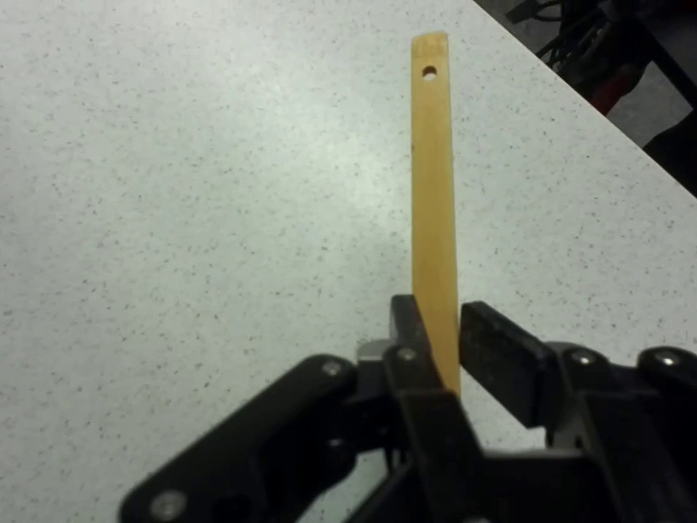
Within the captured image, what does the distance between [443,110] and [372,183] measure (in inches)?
3.96

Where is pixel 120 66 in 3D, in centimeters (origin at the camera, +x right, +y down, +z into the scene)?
(-12.7, -10.8, 29.4)

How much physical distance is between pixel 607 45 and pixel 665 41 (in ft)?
0.12

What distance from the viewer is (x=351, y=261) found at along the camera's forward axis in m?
0.26

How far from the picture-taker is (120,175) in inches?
10.84

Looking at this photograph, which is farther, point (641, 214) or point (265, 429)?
point (641, 214)

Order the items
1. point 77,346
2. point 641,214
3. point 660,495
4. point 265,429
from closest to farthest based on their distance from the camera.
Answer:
point 660,495 < point 265,429 < point 77,346 < point 641,214

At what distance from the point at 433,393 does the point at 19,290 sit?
0.23 metres

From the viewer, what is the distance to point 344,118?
0.29 m

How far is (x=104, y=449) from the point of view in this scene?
237 millimetres

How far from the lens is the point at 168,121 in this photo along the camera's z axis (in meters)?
0.28

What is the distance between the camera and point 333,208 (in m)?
0.27

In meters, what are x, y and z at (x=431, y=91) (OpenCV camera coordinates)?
(0.028, -0.057, 0.179)

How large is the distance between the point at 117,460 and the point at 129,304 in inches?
2.78

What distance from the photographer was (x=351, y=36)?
0.30 metres

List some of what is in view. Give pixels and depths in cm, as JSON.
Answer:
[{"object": "spatula handle", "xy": [433, 168], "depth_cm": 17.3}]

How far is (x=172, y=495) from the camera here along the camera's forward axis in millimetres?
84

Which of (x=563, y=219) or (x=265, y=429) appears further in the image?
(x=563, y=219)
